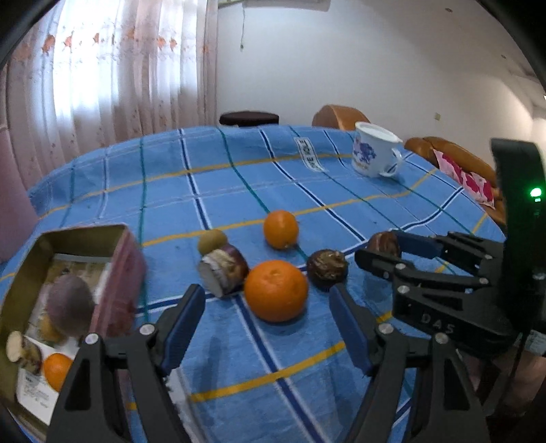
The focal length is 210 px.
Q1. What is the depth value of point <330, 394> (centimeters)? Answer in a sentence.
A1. The camera is 10.2 cm from point <330, 394>.

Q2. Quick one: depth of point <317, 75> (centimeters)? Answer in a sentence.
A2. I'd estimate 180.0 cm.

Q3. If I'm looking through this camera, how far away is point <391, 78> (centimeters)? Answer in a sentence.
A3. It's about 162.2 cm away.

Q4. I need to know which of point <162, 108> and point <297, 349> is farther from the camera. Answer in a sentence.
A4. Point <162, 108> is the more distant one.

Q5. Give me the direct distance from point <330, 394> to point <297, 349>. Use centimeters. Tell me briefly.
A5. Roughly 4.2 cm.

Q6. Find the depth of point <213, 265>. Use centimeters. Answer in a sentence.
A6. Its depth is about 14.6 cm.

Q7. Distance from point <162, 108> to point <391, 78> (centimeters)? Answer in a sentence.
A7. The distance is about 246.1 cm.

